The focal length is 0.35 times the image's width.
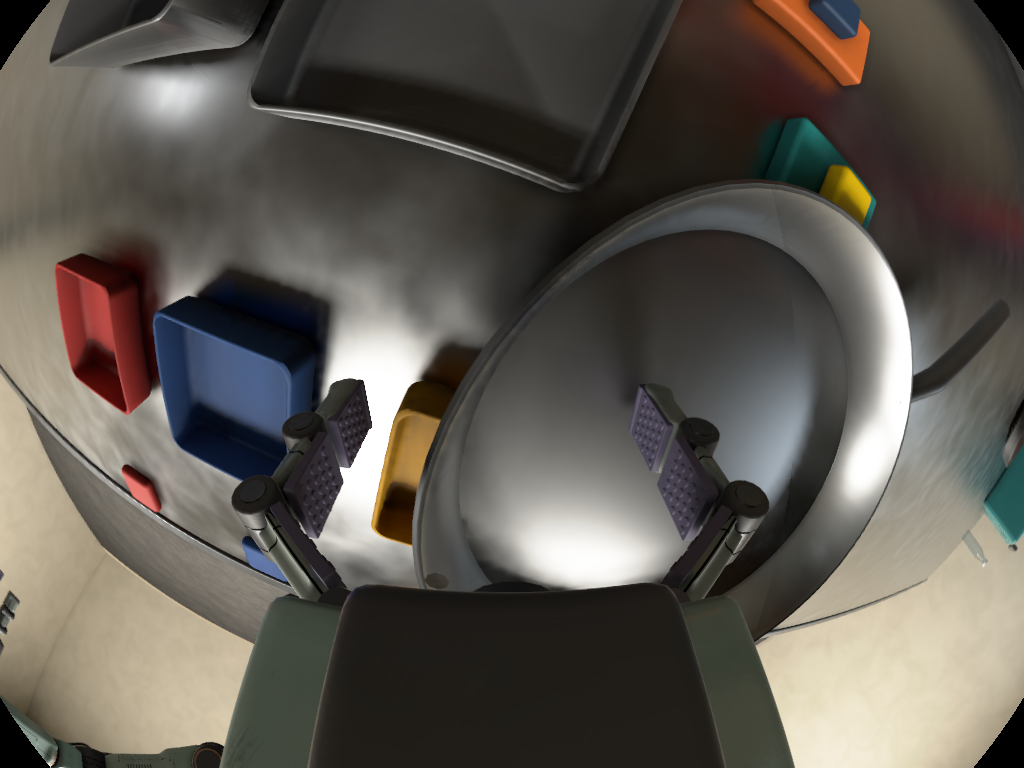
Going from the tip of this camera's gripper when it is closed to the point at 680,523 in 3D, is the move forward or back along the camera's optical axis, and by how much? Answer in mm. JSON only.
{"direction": "back", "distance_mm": 42}

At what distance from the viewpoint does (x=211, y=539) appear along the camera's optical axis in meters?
0.27

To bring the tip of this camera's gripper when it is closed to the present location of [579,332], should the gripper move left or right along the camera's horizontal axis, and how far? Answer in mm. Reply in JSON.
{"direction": "right", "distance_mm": 30}

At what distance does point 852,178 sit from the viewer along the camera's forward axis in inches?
3.53

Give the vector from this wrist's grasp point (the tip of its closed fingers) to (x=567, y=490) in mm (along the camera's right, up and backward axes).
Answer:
(29, -41, -20)

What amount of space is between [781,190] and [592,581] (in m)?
0.21

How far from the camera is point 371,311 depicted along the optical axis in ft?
0.51

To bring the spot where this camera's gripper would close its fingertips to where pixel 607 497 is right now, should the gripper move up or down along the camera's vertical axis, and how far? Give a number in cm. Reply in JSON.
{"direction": "down", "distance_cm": 4.6}

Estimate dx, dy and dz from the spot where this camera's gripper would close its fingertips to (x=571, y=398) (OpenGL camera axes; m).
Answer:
(0.028, 0.002, -0.006)

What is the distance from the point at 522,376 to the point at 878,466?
24.1 cm

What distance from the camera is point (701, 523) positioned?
0.298ft

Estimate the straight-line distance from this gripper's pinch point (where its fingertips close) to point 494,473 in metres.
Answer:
0.03

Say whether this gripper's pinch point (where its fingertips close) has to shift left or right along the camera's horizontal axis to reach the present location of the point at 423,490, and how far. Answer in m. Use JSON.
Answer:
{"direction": "left", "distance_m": 0.022}

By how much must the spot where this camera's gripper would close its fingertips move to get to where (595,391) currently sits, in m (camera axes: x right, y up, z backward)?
(0.038, 0.005, -0.006)

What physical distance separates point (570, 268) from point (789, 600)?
27.2 cm

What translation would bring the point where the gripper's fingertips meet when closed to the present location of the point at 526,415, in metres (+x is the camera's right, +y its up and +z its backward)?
(0.010, -0.005, -0.006)

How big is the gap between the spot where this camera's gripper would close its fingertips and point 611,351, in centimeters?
4.9

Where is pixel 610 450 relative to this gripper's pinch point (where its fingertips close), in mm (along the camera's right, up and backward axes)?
(48, -21, -15)

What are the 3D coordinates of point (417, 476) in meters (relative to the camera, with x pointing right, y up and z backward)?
(-0.055, -0.054, -0.202)

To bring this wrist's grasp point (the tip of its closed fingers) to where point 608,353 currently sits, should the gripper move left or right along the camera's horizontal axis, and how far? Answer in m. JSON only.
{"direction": "right", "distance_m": 0.043}
